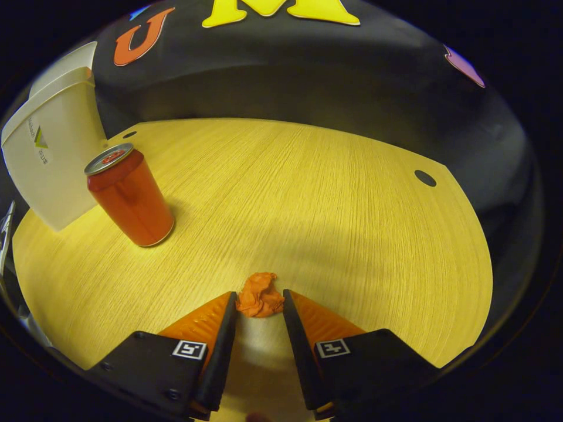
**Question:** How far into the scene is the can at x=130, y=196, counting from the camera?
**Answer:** ~0.116 m

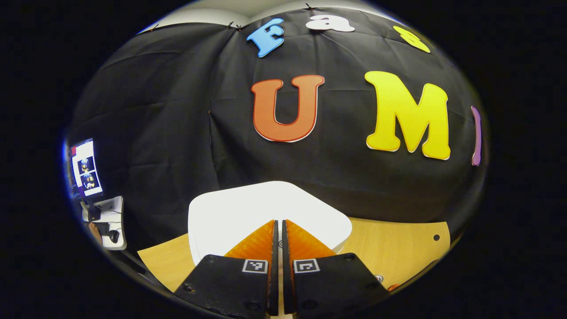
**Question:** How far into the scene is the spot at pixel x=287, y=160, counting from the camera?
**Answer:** ~0.538 m

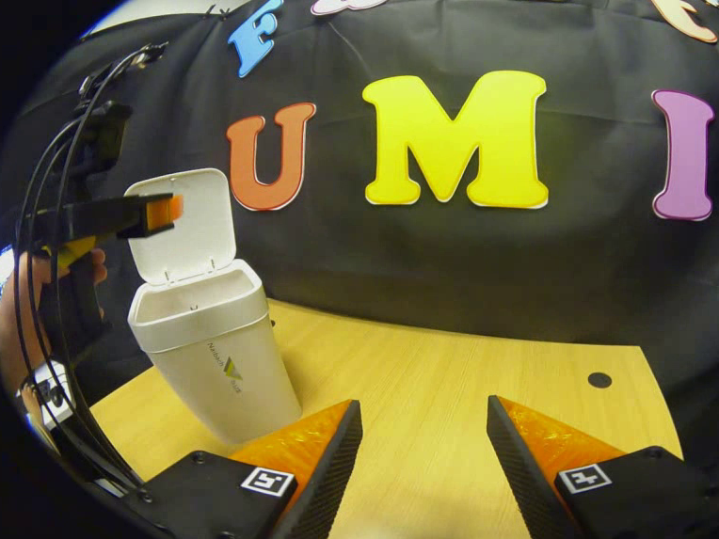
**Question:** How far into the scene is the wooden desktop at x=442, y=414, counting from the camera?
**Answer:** ~0.441 m

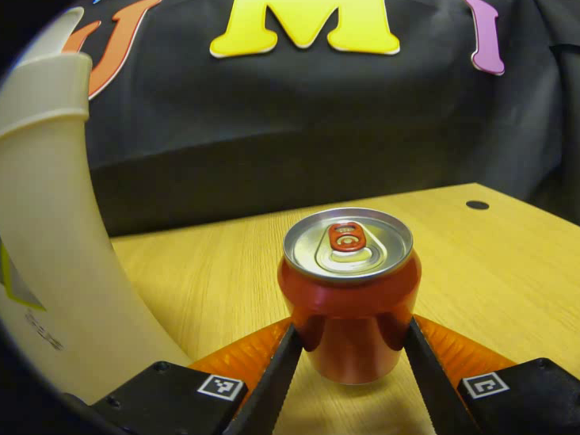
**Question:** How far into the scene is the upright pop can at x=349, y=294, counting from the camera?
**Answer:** ~0.083 m

